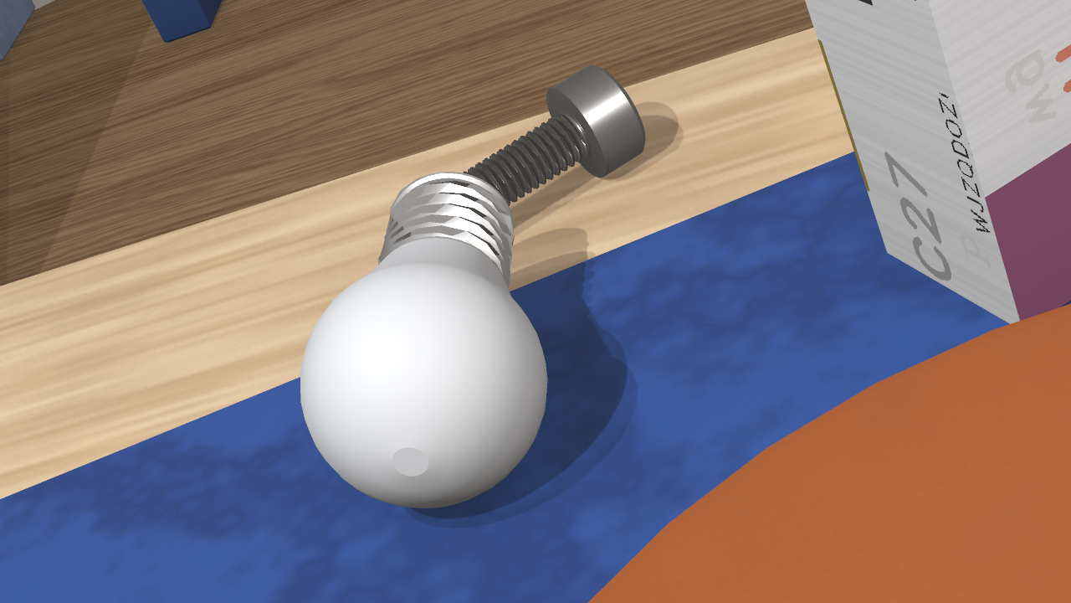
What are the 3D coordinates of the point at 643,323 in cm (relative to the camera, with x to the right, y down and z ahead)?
(2.1, 0.4, 35.9)

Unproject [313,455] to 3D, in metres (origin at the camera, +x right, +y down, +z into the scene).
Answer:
(-0.044, 0.030, 0.364)

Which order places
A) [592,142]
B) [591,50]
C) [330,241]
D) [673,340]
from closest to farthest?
1. [673,340]
2. [592,142]
3. [330,241]
4. [591,50]

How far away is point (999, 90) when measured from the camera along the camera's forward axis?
29.2cm

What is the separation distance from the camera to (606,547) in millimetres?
309

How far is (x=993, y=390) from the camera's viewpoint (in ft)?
0.899

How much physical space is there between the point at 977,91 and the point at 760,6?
1618 mm

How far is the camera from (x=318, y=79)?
2.151 meters

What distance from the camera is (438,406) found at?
0.307 meters

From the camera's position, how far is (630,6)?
6.545 ft

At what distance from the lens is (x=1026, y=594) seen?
0.256 meters

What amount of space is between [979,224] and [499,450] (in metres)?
0.089

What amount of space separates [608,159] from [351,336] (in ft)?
0.356

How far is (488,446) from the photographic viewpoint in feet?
1.027

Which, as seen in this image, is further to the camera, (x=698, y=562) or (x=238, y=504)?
(x=238, y=504)

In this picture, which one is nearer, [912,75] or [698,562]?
[698,562]

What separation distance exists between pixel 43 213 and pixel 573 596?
191.9 centimetres
